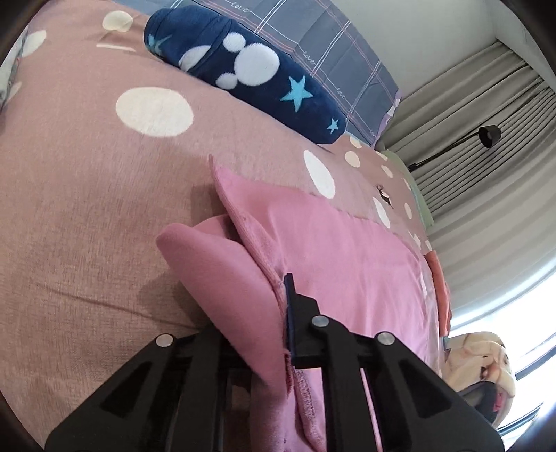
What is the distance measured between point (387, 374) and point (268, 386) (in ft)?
0.15

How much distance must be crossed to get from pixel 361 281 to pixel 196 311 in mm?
171

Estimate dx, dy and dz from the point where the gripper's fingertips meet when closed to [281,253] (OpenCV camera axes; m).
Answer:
(0.004, -0.017, 0.009)

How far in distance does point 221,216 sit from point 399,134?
63.03 inches

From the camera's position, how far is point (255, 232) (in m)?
0.12

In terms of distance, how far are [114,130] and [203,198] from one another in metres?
0.08

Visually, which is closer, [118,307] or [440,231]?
[118,307]

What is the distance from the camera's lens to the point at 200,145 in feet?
0.48

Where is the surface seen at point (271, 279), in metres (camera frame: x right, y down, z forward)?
(-0.002, 0.024, 0.097)

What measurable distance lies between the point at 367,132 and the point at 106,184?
123.5 centimetres

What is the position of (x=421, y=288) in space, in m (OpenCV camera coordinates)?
(0.288, 0.123, 0.338)

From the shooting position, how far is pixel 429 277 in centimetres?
43.7

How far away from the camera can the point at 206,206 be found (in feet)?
0.41

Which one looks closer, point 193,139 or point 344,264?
point 193,139

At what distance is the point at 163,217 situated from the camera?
0.333 ft

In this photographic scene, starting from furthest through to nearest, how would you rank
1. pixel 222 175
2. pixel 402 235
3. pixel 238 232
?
pixel 402 235 > pixel 222 175 > pixel 238 232

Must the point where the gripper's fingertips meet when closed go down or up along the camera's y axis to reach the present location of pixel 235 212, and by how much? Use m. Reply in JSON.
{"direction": "up", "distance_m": 0.043}

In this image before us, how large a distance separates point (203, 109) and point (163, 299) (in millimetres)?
165

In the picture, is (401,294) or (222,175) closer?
(222,175)

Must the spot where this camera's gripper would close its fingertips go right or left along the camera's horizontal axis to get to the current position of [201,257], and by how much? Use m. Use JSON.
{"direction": "left", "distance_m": 0.029}

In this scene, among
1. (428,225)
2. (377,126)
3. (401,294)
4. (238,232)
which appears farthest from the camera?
(377,126)

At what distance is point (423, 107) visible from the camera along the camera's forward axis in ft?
3.58

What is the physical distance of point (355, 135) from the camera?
1.01m

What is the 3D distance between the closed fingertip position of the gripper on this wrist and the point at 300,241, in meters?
0.05

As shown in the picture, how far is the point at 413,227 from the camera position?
731mm

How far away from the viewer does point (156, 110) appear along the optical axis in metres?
0.13

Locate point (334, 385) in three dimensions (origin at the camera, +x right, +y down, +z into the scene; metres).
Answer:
(0.017, 0.045, 0.047)
